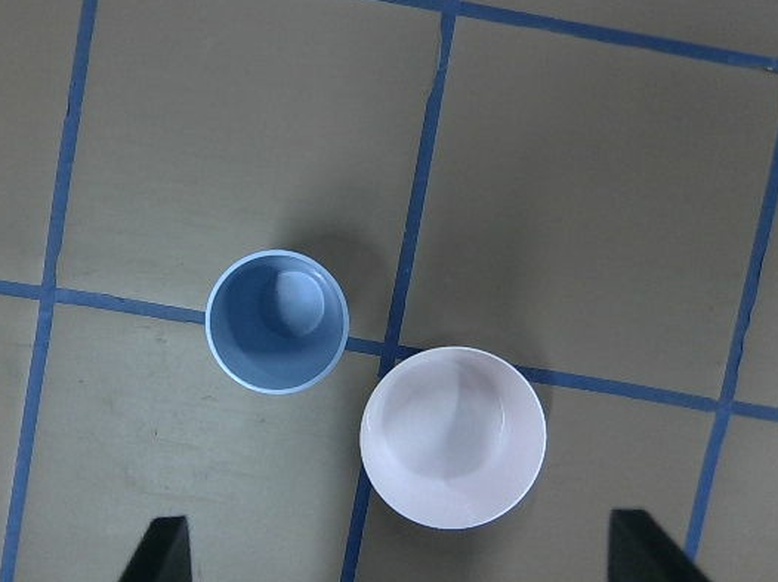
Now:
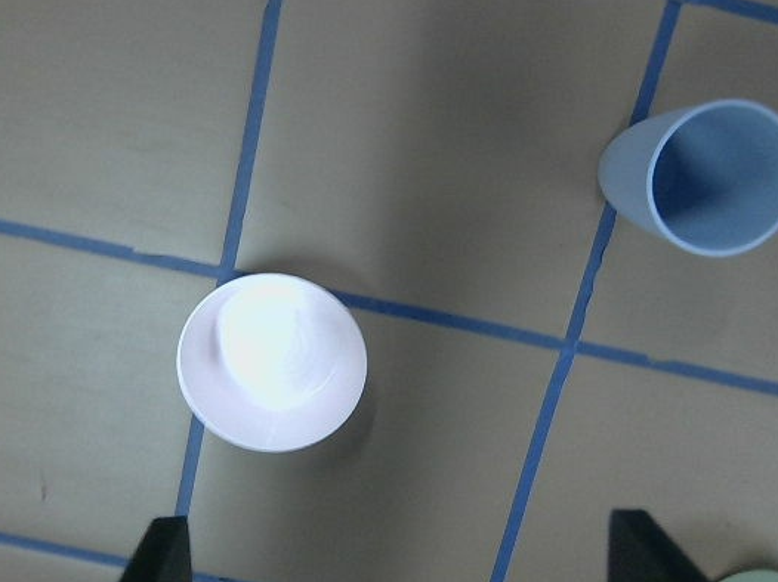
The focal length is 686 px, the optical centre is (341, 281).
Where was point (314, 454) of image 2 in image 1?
[479, 529]
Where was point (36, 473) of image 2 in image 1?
[196, 564]
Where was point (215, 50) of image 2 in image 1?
[380, 141]
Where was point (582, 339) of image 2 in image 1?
[736, 398]
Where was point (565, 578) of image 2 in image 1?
out of view
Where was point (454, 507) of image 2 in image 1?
hidden
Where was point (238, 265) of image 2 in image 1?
[402, 340]
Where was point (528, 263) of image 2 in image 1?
[681, 327]
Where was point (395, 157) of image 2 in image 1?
[551, 231]
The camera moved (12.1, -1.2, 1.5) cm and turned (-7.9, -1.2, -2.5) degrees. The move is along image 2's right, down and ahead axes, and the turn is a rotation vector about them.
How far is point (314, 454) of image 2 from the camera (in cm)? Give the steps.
Same point in image 1: (479, 529)
Lens distortion: small
Without the rotation = (479, 529) rotated by (7.9, 1.2, 2.5) degrees = (480, 433)
Shift in x = 480 - 314 = 166 px
Pixels from centre = 480 - 341 = 139 px
Depth = (focal length * move right - pixels from centre * move ahead) / shift = (686 * 12.1 - 139 * 1.5) / 166 = (8300.6 - 208.5) / 166 = 8092.1 / 166 = 48.7 cm
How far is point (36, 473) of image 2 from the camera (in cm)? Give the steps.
Same point in image 1: (196, 564)
Lens distortion: small
Without the rotation = (196, 564) rotated by (7.9, 1.2, 2.5) degrees = (207, 452)
Shift in x = 207 - 36 = 171 px
Pixels from centre = 207 - 341 = -134 px
Depth = (focal length * move right - pixels from centre * move ahead) / shift = (686 * 12.1 - (-134) * 1.5) / 171 = (8300.6 - (-201)) / 171 = 8501.6 / 171 = 49.7 cm
